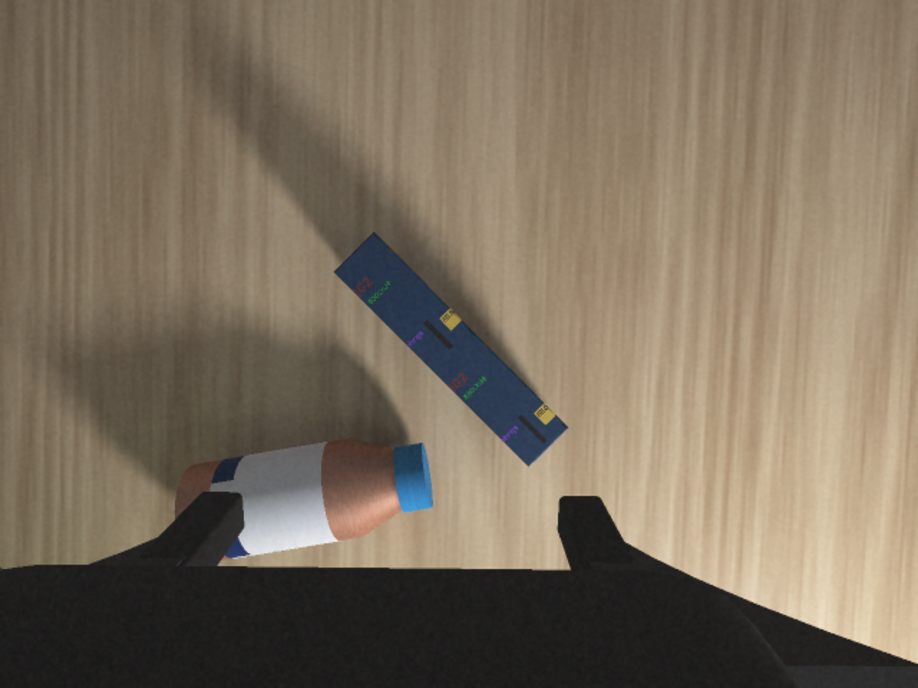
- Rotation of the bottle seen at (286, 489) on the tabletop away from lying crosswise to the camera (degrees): 9
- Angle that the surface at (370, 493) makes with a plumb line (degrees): 66
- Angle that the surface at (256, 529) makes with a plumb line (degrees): 76
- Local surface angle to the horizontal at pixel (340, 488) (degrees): 17
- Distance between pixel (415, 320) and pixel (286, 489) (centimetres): 9
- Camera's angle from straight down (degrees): 3
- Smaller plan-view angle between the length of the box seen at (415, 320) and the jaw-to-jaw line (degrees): 44
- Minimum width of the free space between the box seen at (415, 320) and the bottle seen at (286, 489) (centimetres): 3
